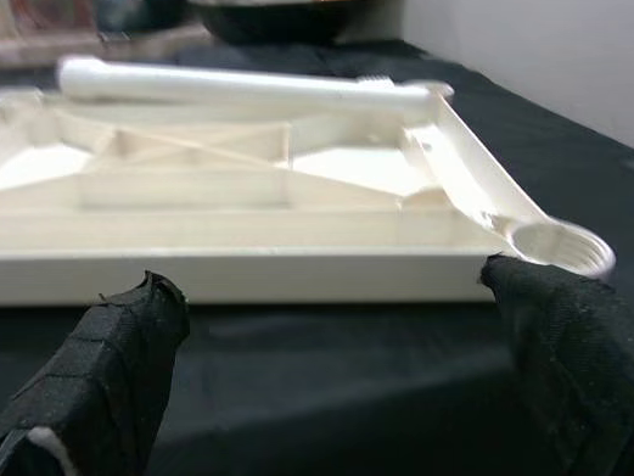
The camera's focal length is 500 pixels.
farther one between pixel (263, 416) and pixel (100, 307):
pixel (263, 416)
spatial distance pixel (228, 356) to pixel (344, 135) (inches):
10.4
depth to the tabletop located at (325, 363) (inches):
8.7
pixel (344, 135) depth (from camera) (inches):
17.2
